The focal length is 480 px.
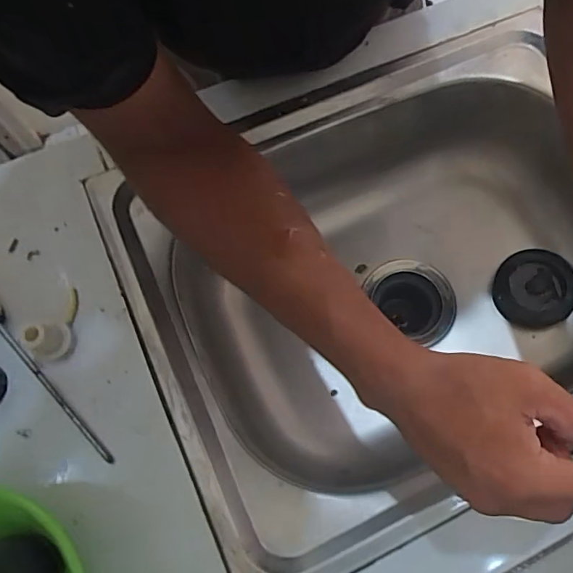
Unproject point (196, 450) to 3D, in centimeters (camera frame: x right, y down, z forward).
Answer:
(-6.7, 12.6, 36.9)

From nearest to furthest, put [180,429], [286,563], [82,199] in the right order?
1. [286,563]
2. [180,429]
3. [82,199]

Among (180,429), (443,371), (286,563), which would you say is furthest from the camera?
(180,429)

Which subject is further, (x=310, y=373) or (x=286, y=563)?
(x=310, y=373)

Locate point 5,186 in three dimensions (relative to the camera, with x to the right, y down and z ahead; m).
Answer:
(-0.253, -0.089, 0.485)

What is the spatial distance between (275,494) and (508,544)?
0.177 metres

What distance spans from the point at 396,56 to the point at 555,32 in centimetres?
18.0

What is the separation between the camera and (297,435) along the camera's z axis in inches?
18.05

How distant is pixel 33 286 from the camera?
44.0cm

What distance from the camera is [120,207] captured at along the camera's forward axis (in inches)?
18.16

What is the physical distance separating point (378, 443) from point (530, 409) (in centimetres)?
25.4

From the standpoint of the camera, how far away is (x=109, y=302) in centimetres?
42.4

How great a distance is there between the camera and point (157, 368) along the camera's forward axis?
15.68 inches

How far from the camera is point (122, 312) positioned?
0.420 m

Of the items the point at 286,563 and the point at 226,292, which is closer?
the point at 286,563

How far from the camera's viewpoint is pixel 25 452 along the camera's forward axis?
1.245ft

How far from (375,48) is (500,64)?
131 mm

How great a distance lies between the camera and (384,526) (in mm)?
336

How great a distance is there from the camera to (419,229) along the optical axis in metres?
0.583

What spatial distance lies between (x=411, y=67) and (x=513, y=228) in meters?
0.212

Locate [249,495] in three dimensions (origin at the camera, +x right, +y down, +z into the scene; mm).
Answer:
(-26, 159, 357)

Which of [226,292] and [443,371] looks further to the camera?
[226,292]

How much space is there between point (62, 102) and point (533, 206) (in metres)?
0.460
